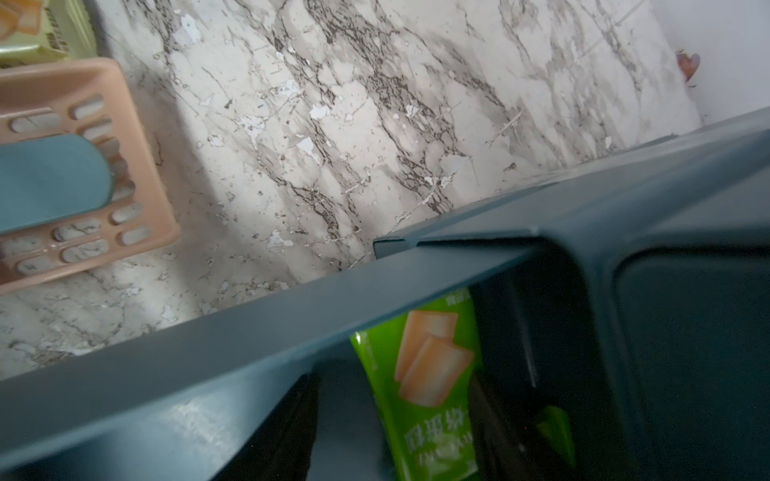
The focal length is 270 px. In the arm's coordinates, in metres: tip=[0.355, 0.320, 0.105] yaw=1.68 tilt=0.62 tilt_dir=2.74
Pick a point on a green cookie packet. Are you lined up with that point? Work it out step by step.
Green cookie packet: at (433, 375)
Spot straight below the gripper: (388, 392)
Error right in the picture ≈ 0.016 m
Error up in the picture ≈ 0.005 m
Picture right, in the arm's axes = (cos(yaw), sin(yaw)) = (cos(1.68), sin(1.68)) = (-0.109, 0.994)
Picture up, in the arm's axes = (-sin(yaw), cos(yaw)) = (-0.994, -0.109)
Move = error right · picture right + error up · picture up = 0.016 · (-0.109, 0.994) + 0.005 · (-0.994, -0.109) = (-0.007, 0.015) m
New position = tip + move = (0.355, 0.320) + (-0.007, 0.015) = (0.348, 0.335) m
Distance to move = √((-0.007)² + 0.015²) = 0.017 m
Lined up (within 0.02 m)? 0.017 < 0.02, so yes
